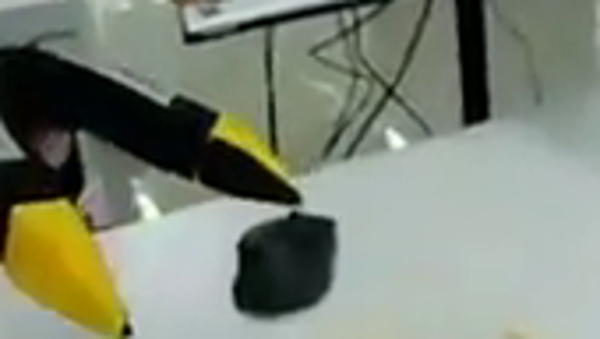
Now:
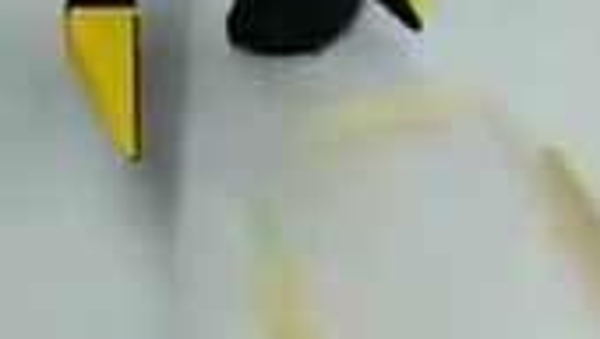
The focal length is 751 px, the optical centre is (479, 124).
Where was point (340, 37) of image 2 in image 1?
[329, 289]
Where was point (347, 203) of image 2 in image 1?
out of view
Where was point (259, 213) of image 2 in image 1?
out of view
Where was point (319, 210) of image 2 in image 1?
out of view
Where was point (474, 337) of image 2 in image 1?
out of view
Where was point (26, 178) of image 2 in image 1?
out of view
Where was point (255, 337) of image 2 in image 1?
out of view
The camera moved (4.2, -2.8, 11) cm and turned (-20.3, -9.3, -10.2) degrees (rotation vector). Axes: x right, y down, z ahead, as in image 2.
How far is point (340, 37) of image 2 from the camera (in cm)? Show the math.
Match in image 1: (329, 289)
Lens distortion: too large to triangulate
Estimated depth ≈ 34.0 cm
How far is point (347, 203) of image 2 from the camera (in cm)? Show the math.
Match in image 1: out of view, so can't triangulate
Estimated depth ≈ 26.2 cm
